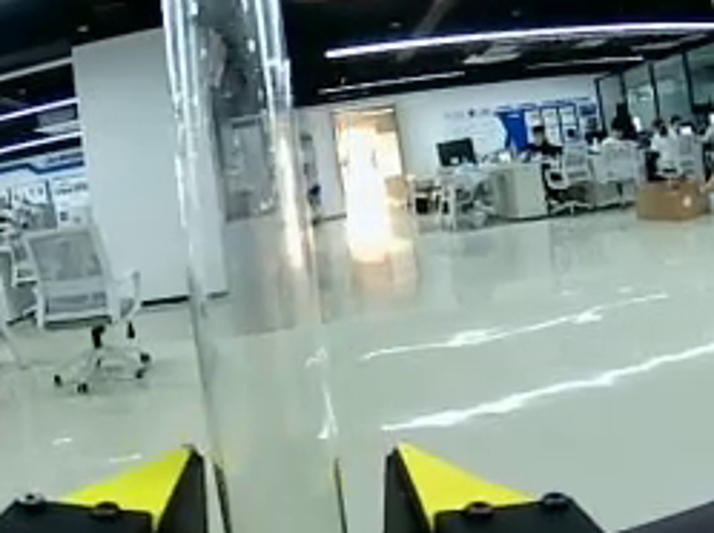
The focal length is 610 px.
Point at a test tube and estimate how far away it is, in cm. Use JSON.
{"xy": [253, 296], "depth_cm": 9.5}
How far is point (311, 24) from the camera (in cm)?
536.1
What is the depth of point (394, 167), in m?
5.670
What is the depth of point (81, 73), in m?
4.798
